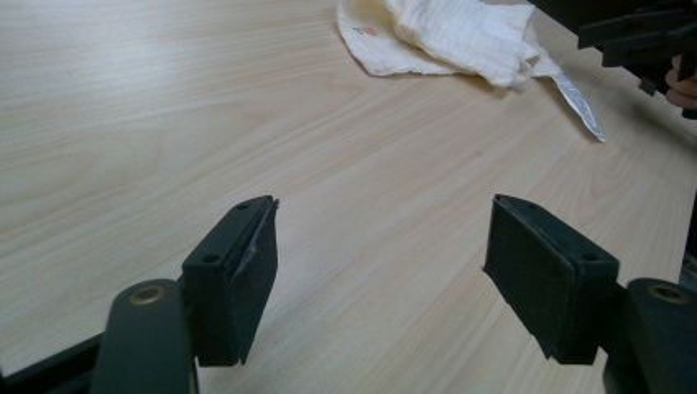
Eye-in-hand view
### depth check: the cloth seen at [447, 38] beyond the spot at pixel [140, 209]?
yes

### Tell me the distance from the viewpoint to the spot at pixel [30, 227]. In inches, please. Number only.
5.2

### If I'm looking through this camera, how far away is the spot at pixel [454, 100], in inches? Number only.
11.2

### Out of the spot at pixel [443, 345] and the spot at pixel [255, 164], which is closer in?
spot at pixel [443, 345]

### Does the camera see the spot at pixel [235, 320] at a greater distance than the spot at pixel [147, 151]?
no

